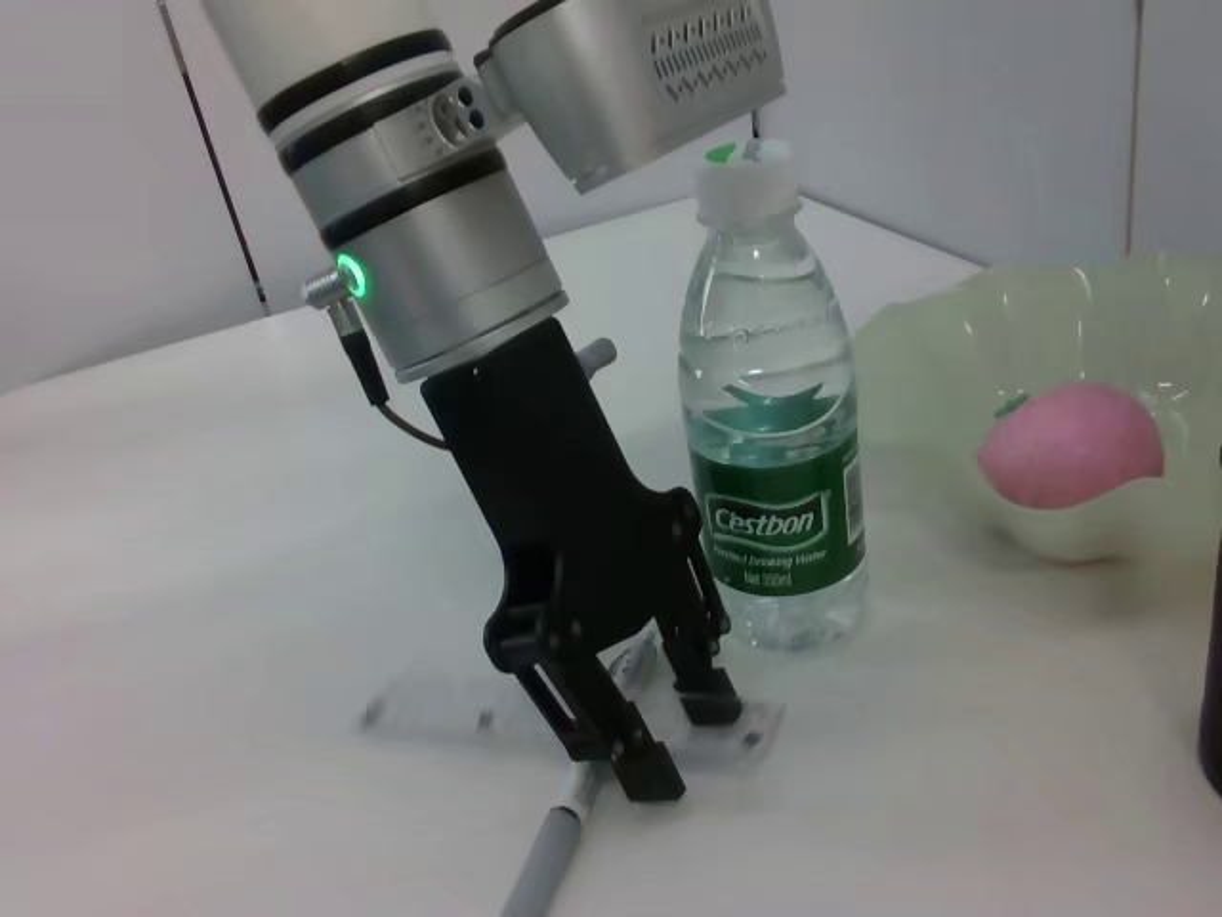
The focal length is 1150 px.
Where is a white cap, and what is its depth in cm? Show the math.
Pixel: (745, 182)
Endpoints: (697, 190), (795, 175)
Size in the image = sqrt((795 - 697)^2 + (190 - 175)^2) = 99 px
True size: about 3.0 cm
Depth = focal length * true size / size in the image = 1150 * 3.0 / 99 = 34.8 cm
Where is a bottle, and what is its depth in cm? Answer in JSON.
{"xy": [766, 352], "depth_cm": 37.0}
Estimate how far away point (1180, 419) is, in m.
0.515
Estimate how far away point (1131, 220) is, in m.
0.590
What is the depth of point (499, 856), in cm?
36.3
